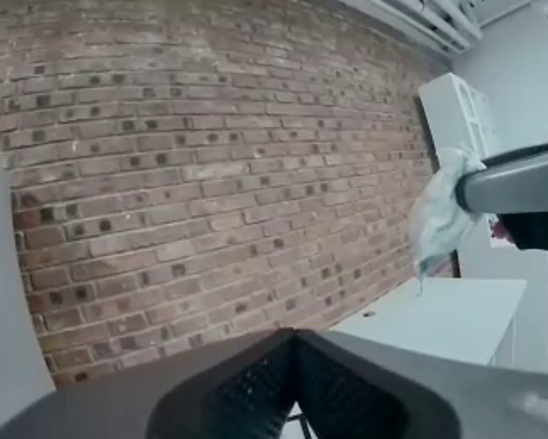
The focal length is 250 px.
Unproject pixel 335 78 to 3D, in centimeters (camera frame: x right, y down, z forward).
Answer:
(30.8, -71.6, 116.5)

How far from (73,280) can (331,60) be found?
4.708ft

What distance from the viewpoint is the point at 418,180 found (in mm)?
1427

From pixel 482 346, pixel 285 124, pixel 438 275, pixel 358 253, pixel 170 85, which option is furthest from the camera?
pixel 438 275

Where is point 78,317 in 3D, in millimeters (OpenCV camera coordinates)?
(-546, 282, 605)

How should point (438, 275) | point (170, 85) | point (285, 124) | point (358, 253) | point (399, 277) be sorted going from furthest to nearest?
point (438, 275), point (399, 277), point (358, 253), point (285, 124), point (170, 85)

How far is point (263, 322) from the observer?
2.858 feet

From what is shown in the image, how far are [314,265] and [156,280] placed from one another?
1.891 feet

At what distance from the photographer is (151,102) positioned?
2.454 feet

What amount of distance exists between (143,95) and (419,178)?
1.523m

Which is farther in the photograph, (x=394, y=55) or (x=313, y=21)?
(x=394, y=55)

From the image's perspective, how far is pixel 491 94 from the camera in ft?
6.046

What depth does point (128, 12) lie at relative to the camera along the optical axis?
2.313ft

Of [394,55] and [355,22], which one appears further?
[394,55]

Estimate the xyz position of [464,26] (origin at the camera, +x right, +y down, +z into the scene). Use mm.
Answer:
(1596, -1616, 1487)

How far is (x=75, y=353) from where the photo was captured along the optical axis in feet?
1.922

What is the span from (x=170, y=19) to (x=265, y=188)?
76.5 centimetres

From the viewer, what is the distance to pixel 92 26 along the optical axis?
0.646m

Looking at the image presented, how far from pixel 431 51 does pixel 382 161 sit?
171.7 centimetres

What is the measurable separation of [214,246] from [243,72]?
0.685 meters

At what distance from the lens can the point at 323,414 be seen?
9.1 cm

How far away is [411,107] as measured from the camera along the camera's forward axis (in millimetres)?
1501

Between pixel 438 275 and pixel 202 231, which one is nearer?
pixel 202 231
